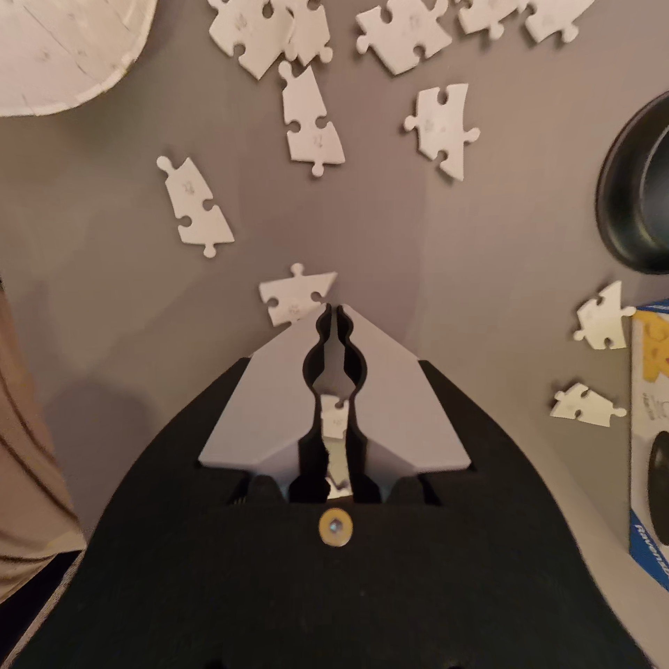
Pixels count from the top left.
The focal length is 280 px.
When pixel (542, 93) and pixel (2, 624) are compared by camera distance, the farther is pixel (2, 624).
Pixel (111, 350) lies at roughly 6 inches from the camera.
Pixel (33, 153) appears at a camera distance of 5 inches.
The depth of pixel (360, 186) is 6 inches.
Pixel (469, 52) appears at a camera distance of 5 inches.
